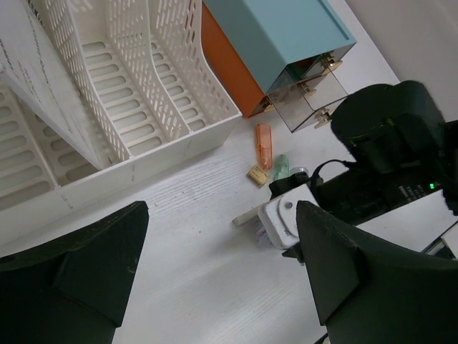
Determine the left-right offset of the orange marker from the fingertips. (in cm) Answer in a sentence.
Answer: The left/right displacement of the orange marker relative to the tool tip is 6.3 centimetres right.
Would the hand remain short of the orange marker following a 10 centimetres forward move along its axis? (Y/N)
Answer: Y.
